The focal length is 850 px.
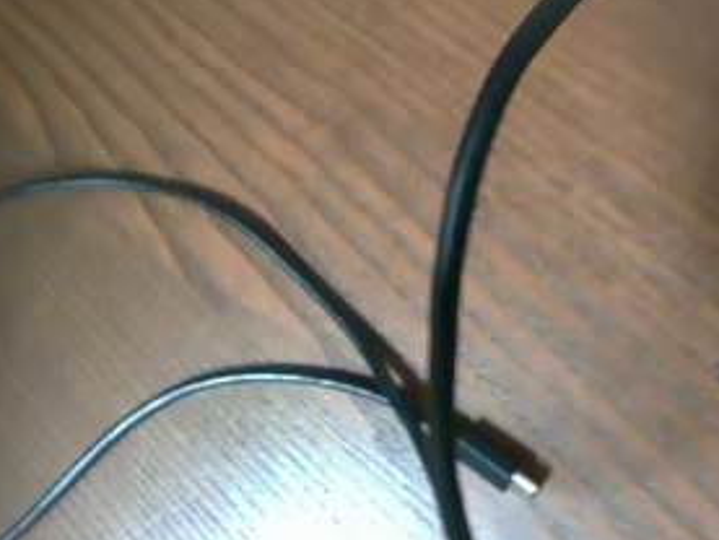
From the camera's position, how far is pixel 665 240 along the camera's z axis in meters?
0.237

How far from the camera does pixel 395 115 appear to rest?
26.7 cm

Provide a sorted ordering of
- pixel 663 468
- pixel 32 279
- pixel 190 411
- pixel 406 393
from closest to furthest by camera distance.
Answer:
1. pixel 663 468
2. pixel 406 393
3. pixel 190 411
4. pixel 32 279

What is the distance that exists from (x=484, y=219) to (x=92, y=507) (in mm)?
165

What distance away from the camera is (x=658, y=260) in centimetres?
23.7

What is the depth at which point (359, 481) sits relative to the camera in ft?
0.853

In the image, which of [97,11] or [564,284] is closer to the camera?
[564,284]

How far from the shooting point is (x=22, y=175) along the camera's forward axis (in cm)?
31.7

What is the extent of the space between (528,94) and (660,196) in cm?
4.9

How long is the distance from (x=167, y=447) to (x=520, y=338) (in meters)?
0.122

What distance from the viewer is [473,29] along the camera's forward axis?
26.1 cm

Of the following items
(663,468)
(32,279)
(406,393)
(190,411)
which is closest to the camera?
(663,468)

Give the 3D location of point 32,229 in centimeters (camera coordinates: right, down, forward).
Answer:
(-12.4, -1.5, 31.2)

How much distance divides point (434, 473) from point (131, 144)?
0.512 ft

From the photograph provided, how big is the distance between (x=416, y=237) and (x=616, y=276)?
0.059 meters

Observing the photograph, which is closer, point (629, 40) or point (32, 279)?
point (629, 40)

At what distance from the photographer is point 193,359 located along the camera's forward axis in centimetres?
28.3

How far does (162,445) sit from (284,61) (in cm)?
13.6

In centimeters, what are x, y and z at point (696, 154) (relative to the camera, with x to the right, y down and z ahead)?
(9.3, -3.2, 23.6)

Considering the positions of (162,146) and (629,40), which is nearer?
(629,40)

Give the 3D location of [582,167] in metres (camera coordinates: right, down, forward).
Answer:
(0.064, -0.030, 0.246)

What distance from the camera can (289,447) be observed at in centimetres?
26.9

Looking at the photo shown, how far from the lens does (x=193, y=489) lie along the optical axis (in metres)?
0.278
